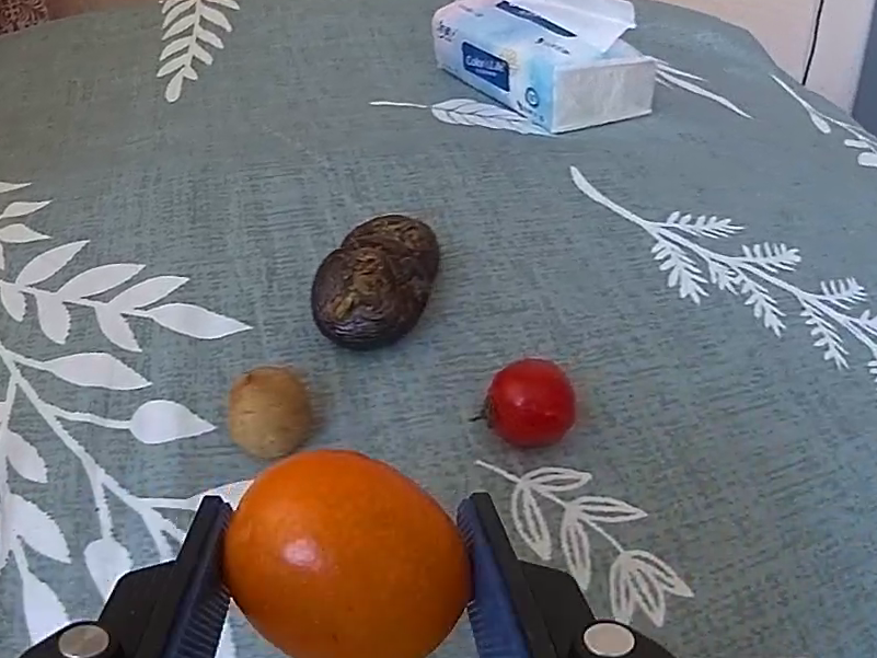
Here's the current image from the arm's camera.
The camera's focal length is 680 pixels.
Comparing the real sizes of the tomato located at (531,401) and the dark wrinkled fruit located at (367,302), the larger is the dark wrinkled fruit.
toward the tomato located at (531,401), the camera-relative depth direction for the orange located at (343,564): farther
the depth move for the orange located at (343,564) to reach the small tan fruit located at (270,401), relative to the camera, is farther
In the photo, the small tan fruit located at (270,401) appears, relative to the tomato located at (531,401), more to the left.
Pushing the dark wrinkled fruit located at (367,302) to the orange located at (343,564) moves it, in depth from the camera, closer
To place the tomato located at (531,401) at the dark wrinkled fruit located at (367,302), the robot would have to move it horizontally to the left in the image.
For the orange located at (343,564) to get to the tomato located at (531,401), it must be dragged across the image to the right.
